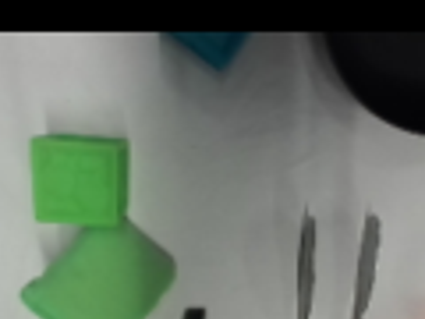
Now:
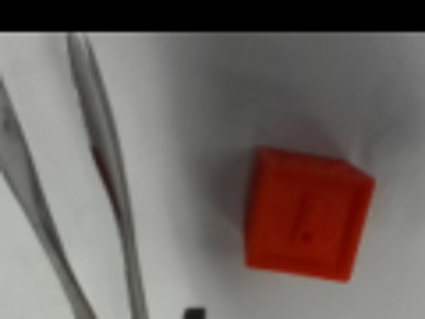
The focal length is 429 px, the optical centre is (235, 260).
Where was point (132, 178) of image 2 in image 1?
[369, 298]
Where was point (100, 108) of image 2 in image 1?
[367, 254]
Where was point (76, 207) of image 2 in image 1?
[327, 309]
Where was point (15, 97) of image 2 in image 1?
[317, 239]
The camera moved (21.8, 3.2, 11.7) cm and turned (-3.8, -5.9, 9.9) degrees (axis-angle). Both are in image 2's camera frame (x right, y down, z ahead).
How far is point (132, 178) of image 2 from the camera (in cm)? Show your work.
In image 1: (369, 298)
Lens distortion: small
Corrected for the turn = (369, 298) rotated by (3.8, 5.9, -9.9) degrees = (421, 242)
Disparity in x = 421 - 132 = 289 px
Pixels from centre = 421 - 235 = 186 px
Depth = (focal length · move right - pixels from centre · move ahead) / disparity = (429 · 21.8 - 186 · 11.7) / 289 = (9352.2 - 2176.2) / 289 = 7176 / 289 = 24.8 cm
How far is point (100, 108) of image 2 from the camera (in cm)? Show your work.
In image 1: (367, 254)
Lens distortion: small
Corrected for the turn = (367, 254) rotated by (3.8, 5.9, -9.9) degrees = (412, 197)
Disparity in x = 412 - 100 = 312 px
Pixels from centre = 412 - 235 = 177 px
Depth = (focal length · move right - pixels from centre · move ahead) / disparity = (429 · 21.8 - 177 · 11.7) / 312 = (9352.2 - 2070.9) / 312 = 7281.3 / 312 = 23.3 cm
